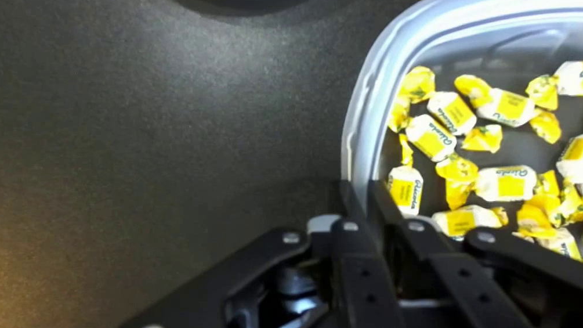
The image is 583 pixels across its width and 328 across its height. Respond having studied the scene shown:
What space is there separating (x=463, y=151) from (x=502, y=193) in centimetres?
2.8

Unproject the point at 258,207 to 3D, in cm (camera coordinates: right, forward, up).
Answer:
(-1.9, 23.7, -2.4)

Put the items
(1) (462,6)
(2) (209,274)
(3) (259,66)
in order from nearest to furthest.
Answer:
(2) (209,274)
(1) (462,6)
(3) (259,66)

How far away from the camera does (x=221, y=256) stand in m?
0.240

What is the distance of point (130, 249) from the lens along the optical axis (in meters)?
0.243

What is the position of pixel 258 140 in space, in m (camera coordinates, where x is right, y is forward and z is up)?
(-0.018, 0.234, 0.013)

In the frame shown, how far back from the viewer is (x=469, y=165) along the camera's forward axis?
21.4 centimetres

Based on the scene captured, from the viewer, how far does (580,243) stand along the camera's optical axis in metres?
0.219

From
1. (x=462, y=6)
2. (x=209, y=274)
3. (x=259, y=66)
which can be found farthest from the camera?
(x=259, y=66)

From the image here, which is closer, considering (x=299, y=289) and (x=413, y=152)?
(x=299, y=289)

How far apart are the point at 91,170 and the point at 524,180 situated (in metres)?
0.231

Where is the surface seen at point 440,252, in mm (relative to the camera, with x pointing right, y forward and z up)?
(39, 111, -23)

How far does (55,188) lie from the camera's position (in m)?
0.243

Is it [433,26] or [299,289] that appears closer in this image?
[299,289]

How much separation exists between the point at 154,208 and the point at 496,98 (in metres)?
0.189

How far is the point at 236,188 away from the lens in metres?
0.237

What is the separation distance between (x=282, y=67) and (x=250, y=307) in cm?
15.6

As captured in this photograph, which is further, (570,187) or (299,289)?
(570,187)

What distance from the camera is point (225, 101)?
0.234 metres

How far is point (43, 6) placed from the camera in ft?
0.774

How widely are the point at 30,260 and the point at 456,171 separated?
0.801ft

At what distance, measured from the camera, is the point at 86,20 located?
0.235 m

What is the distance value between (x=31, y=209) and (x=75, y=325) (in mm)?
73
